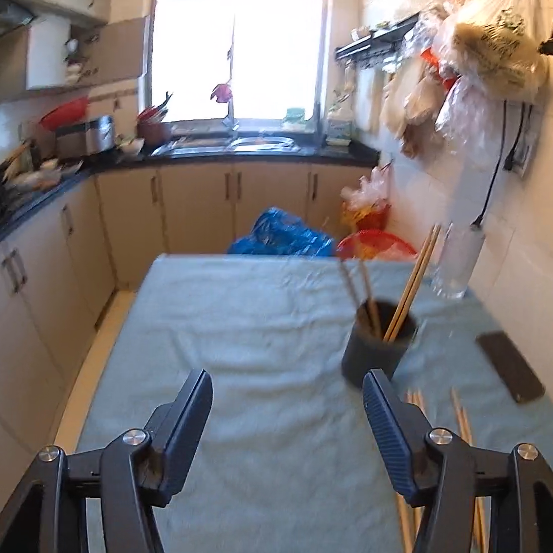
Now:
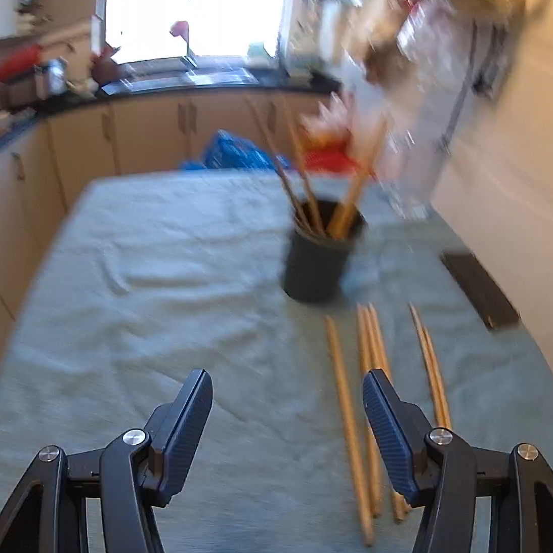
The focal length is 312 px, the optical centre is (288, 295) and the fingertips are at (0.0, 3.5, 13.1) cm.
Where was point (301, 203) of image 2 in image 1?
[362, 303]
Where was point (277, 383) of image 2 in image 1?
[340, 460]
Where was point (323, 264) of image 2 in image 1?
[380, 360]
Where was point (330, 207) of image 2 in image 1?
[389, 311]
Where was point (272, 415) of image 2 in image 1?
[335, 485]
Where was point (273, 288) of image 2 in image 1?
[335, 377]
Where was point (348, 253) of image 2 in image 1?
[403, 352]
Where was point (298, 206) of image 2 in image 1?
[359, 306]
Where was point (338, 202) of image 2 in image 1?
[395, 305]
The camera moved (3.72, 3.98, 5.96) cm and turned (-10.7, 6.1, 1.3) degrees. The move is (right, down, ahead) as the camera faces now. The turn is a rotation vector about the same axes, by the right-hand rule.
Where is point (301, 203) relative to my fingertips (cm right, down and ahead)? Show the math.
In image 1: (362, 303)
Lens distortion: too large to triangulate
Depth ~ 33.0 cm
Right of the camera ~ 1.5 cm
Down from the camera ~ -10.0 cm
From the fingertips = (right, down, depth) - fingertips = (1.5, -10.0, 33.0) - (0.0, 3.5, 13.1) = (1.5, -13.5, 19.9) cm
Between the fingers? no
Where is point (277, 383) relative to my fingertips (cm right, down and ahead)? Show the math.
In image 1: (340, 460)
Lens distortion: too large to triangulate
Depth ~ 28.3 cm
Right of the camera ~ -1.1 cm
Down from the camera ~ 8.3 cm
From the fingertips = (right, down, depth) - fingertips = (-1.1, 8.3, 28.3) - (0.0, 3.5, 13.1) = (-1.1, 4.8, 15.2) cm
Between the fingers? no
